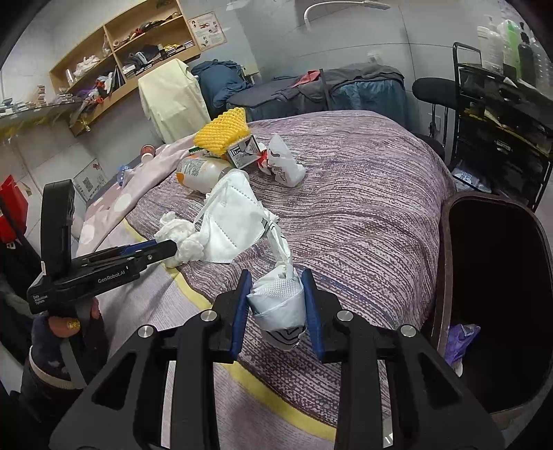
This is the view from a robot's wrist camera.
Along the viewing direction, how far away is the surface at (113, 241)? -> 0.392 m
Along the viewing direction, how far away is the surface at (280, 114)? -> 0.928 m
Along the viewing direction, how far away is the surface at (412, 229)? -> 0.162 m
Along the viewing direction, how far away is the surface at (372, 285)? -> 0.138 m
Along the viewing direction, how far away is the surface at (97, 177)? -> 1.461 m
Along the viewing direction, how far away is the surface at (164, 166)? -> 0.607 m
